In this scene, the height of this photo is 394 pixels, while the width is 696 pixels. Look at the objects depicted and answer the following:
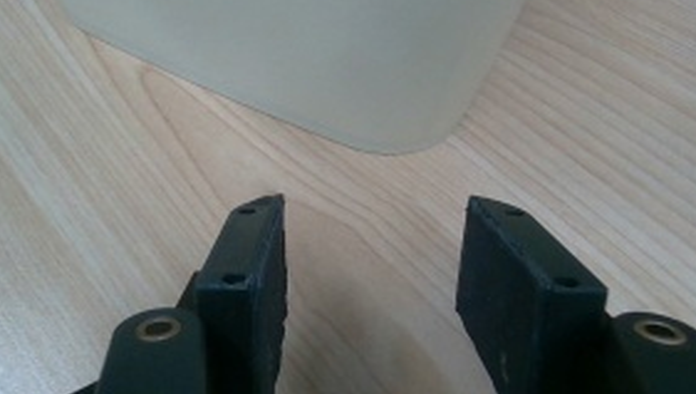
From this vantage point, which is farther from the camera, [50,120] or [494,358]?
[50,120]

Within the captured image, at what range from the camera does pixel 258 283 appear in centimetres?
7.3

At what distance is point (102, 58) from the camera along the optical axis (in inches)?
6.47

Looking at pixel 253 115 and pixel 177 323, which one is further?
pixel 253 115

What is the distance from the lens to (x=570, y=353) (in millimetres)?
74

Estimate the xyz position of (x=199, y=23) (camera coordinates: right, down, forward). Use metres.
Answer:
(-0.040, -0.047, 0.145)

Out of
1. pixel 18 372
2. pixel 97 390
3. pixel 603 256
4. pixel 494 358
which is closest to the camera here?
pixel 97 390

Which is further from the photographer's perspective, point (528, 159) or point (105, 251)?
point (528, 159)

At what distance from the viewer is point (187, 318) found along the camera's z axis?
0.230 feet

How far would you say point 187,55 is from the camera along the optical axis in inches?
6.14

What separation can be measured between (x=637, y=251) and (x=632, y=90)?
0.203ft

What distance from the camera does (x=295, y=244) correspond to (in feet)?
0.44

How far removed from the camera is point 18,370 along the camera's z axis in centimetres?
11.1

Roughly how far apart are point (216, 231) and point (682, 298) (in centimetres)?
11.9

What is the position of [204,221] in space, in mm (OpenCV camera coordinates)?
(-37, 6, 136)

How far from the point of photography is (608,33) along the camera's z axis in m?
0.20

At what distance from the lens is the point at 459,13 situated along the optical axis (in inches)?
4.66

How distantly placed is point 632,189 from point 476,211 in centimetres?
8.4

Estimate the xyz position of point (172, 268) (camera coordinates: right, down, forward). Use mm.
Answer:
(-43, 17, 128)

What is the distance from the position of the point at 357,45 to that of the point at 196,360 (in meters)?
0.09

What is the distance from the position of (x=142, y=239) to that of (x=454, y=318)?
0.258 ft

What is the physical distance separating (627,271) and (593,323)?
79mm

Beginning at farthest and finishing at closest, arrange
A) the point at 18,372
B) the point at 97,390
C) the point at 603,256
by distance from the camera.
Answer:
1. the point at 603,256
2. the point at 18,372
3. the point at 97,390
